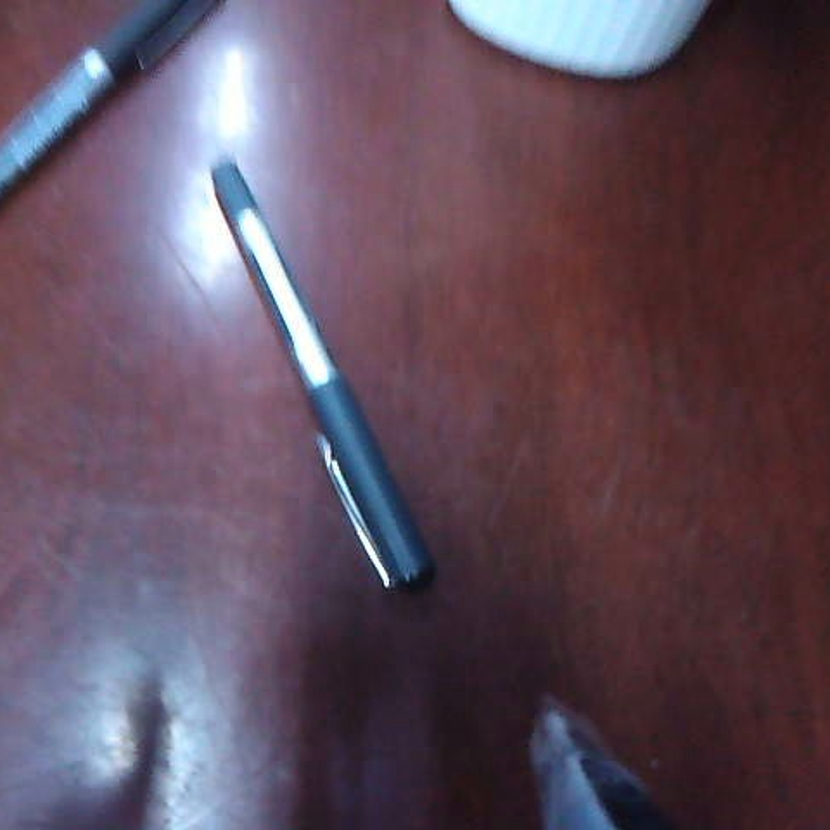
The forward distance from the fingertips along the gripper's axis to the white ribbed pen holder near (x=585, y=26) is 205 millimeters.
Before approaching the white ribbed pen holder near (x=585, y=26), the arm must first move 90 millimeters right and 67 millimeters up.
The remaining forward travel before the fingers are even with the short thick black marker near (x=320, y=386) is 123 millimeters.
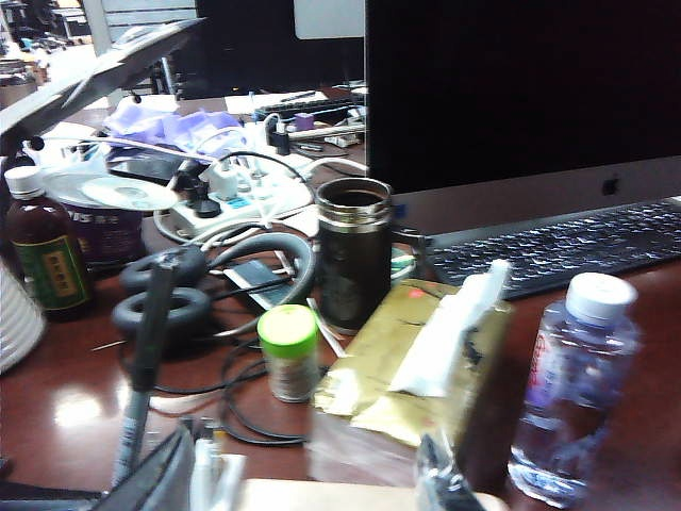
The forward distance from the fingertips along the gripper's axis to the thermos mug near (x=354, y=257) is 347 millimeters.
